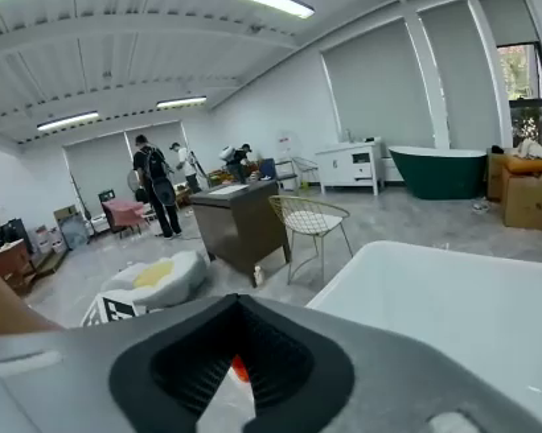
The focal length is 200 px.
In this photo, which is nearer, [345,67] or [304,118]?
[345,67]

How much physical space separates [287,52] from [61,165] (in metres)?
5.27

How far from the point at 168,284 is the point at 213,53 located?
3.35m

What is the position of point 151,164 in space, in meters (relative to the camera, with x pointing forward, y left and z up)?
(2.396, 1.638, 0.717)

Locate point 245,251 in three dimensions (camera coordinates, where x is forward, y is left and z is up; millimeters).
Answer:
(1419, 181, -252)

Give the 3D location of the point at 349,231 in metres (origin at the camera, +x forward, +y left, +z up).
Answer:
(1.994, -0.791, -0.156)

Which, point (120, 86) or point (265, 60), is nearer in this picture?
point (120, 86)

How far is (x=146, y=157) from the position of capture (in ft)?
7.75

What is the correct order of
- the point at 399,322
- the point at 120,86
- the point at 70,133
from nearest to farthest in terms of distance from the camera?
the point at 399,322
the point at 120,86
the point at 70,133

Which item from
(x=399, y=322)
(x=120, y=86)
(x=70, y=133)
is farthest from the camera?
(x=70, y=133)

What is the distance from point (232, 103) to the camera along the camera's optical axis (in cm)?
438.3

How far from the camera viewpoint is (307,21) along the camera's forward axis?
7.266 ft

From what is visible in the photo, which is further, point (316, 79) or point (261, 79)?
point (261, 79)

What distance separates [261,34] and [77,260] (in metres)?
4.73

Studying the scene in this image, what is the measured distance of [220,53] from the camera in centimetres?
259.7

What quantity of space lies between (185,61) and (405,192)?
3.86 meters

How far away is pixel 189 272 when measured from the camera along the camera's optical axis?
1.42 meters

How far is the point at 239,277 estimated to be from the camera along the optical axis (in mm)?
1641

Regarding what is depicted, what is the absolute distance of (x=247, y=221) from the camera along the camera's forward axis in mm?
1401

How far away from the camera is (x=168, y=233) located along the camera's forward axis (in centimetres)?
285.9

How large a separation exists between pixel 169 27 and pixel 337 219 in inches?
97.62

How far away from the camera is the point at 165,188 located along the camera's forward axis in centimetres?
254.4

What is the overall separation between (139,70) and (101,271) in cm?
309.5
